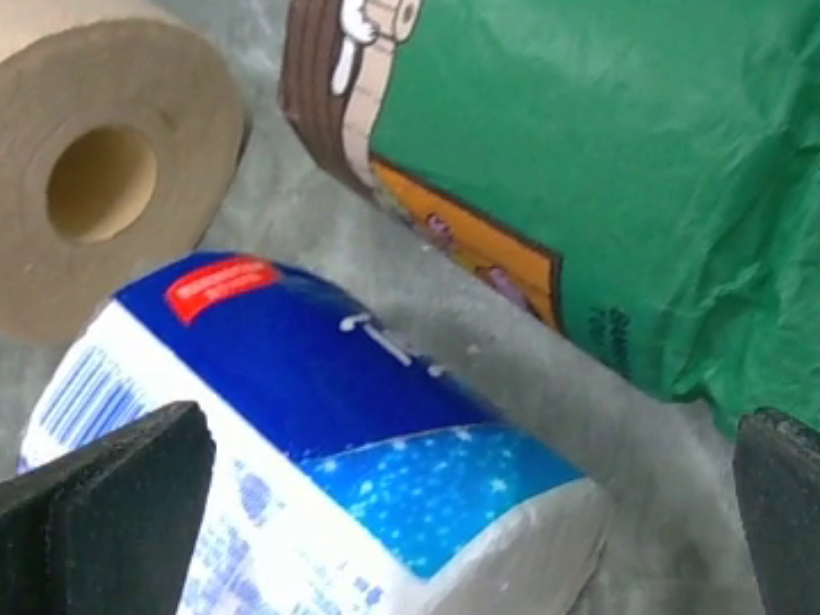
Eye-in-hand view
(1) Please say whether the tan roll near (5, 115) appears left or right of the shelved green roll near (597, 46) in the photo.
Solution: left
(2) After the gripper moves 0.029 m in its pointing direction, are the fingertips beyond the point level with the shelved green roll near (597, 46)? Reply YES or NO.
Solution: NO
